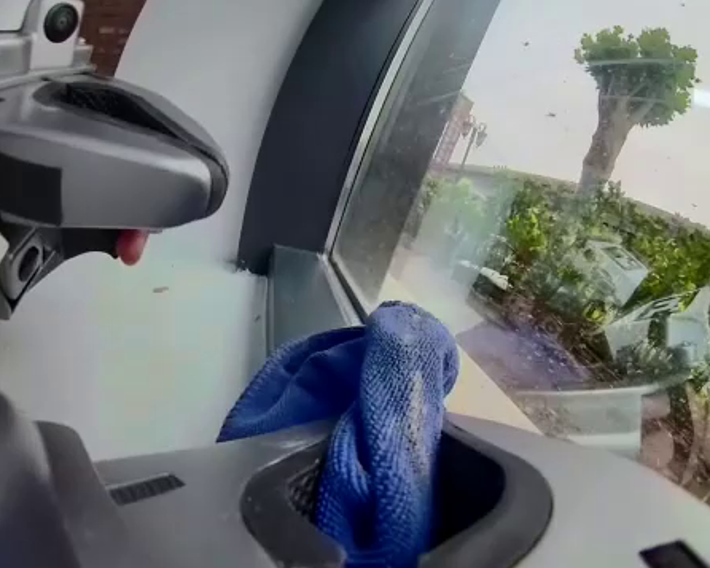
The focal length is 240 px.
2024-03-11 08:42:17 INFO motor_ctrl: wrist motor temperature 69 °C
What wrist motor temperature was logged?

69 °C

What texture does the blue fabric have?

A bumpy, woven-looking texture

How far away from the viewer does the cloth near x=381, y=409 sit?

~74 mm

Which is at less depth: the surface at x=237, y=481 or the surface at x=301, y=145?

the surface at x=237, y=481

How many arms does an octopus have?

An octopus has eight arms.

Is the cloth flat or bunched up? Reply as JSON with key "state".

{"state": "bunched up"}

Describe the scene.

A gripper holds a bunched blue cloth next to a window above a white surface. Outside the glass are green shrubs and a tree with a thick trunk. Grey and black parts of the gripper fill the edges of the view.

